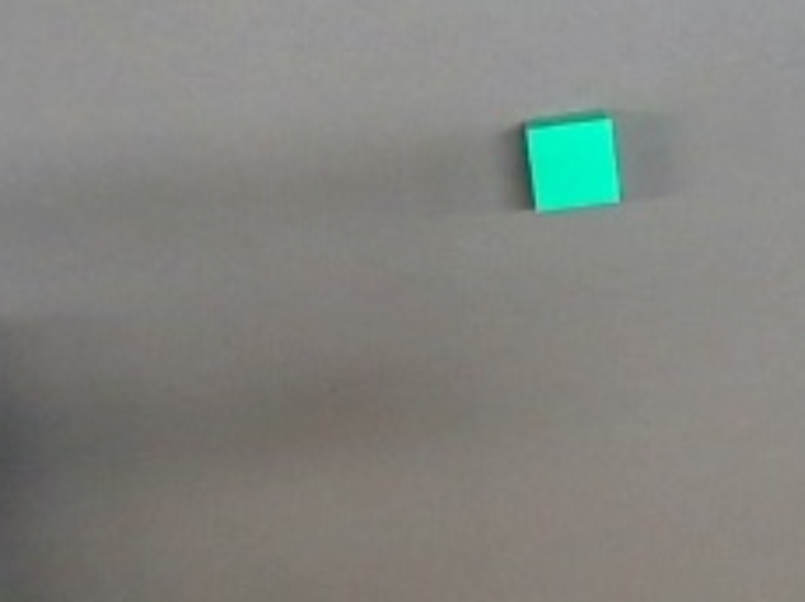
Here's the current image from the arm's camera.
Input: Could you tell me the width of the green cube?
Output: approx. 1.5 in
